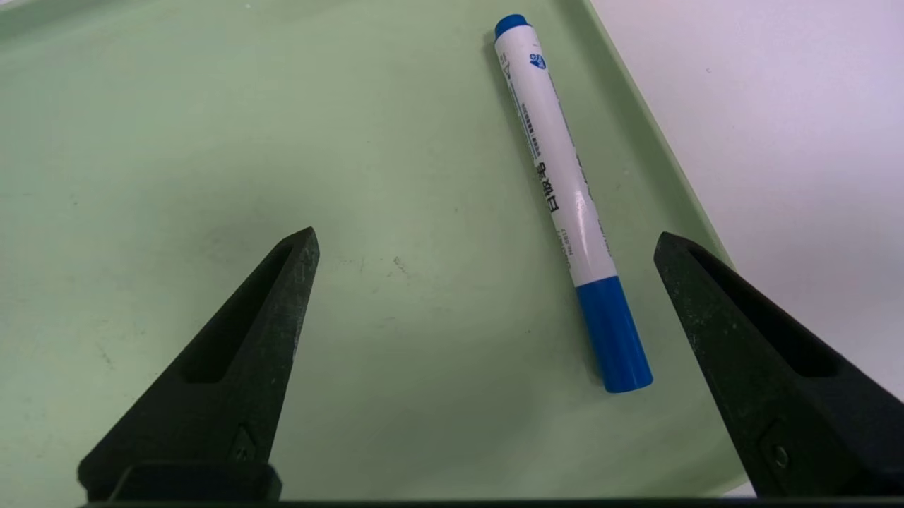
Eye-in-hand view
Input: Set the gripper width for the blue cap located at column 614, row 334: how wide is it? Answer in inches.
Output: 0.6 inches
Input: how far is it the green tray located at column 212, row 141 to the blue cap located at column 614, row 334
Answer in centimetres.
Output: 16.9 centimetres
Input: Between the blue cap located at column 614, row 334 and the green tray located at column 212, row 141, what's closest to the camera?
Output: the blue cap
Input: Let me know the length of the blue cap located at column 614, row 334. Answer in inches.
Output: 1.5 inches
